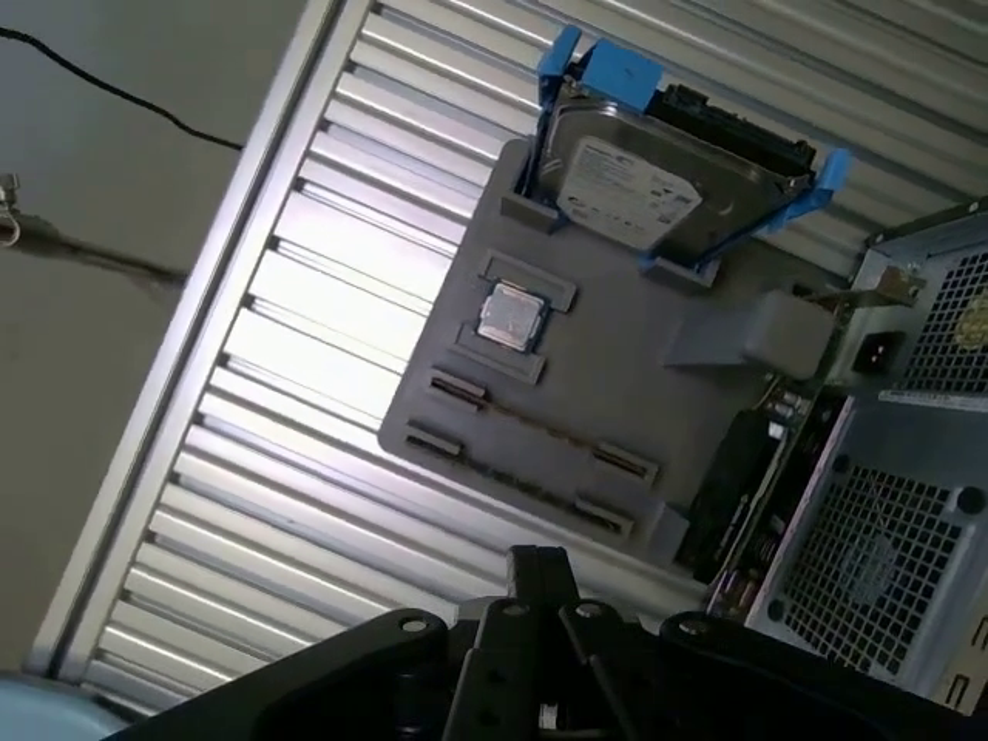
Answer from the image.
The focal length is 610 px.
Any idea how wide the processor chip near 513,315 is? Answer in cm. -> 3.4
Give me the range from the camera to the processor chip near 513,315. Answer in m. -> 0.356
